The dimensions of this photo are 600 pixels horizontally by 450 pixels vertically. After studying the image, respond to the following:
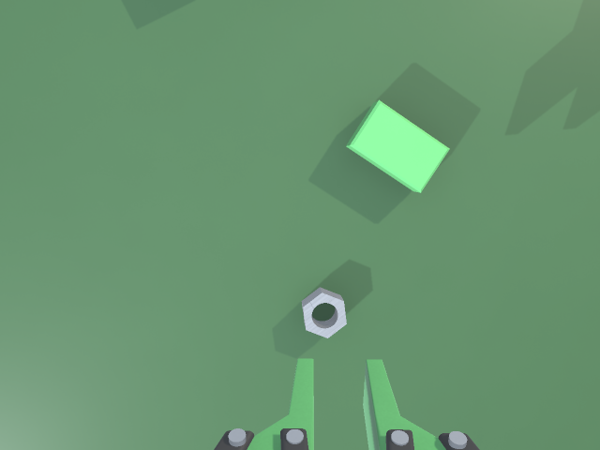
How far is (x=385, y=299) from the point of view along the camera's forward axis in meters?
0.23

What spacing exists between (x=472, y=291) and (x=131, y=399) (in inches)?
6.87

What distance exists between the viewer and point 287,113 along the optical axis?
0.724ft

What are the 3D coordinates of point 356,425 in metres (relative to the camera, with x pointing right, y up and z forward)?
(0.029, -0.101, 0.243)

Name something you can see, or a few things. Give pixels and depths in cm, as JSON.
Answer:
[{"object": "nut", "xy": [330, 323], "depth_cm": 22.8}, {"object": "block", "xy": [397, 146], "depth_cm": 21.2}]

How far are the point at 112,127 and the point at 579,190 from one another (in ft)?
0.73

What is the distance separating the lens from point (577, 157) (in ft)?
0.76

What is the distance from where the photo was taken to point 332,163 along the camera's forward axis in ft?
0.74

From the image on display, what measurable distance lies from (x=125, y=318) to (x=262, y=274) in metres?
0.07

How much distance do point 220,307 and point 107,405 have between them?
7.3 centimetres

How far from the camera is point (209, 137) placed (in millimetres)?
220

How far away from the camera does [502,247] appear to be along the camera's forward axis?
235mm

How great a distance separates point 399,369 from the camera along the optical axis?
24.0 cm

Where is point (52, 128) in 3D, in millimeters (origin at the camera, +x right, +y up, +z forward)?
(-110, 43, 215)

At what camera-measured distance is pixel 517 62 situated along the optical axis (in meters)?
0.22
